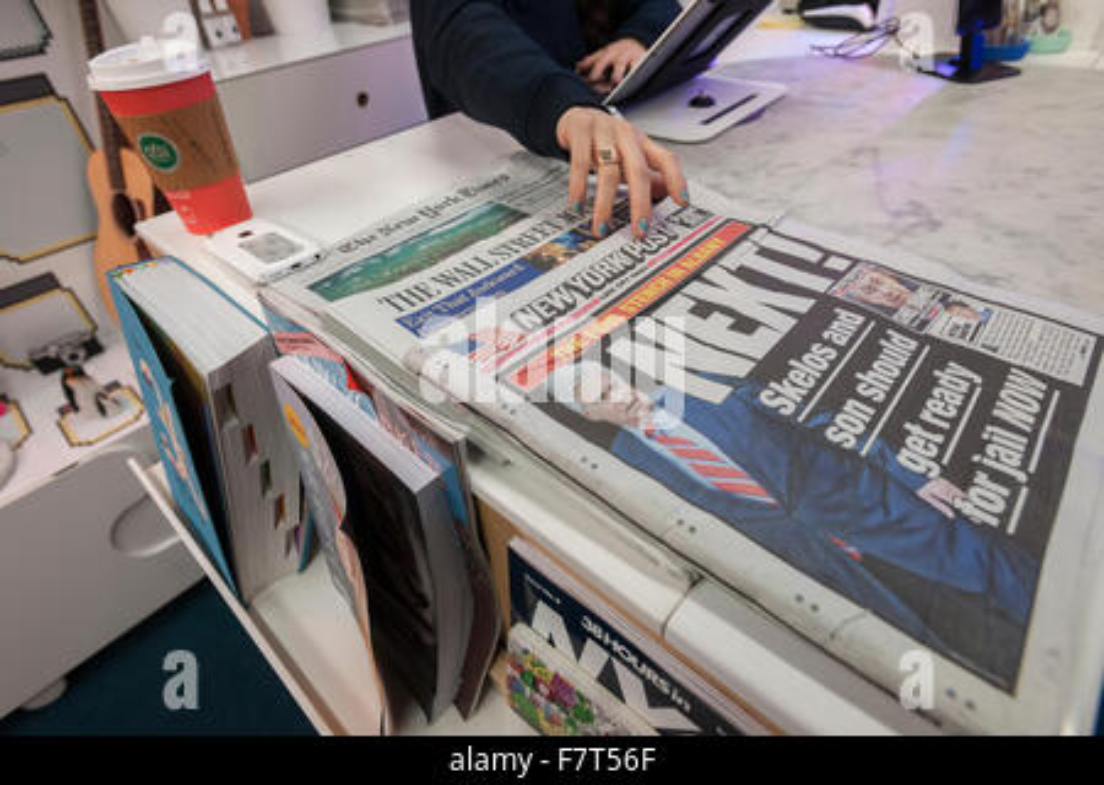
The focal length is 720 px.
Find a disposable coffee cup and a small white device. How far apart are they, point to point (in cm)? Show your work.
Disposable coffee cup: at (175, 128), depth ≈ 55.5 cm
Small white device: at (263, 248), depth ≈ 56.5 cm
Difference across the image ≈ 11.2 cm
Depth difference = 56.5 − 55.5 = 1.0 cm
Distance = √(difference across the image² + depth difference²) = √(11.2² + 1.0²) = 11.2 cm
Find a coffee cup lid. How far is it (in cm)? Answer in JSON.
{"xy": [145, 65], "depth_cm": 52.5}
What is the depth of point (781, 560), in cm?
31.3
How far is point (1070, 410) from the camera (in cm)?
36.7
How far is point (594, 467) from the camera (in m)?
0.352
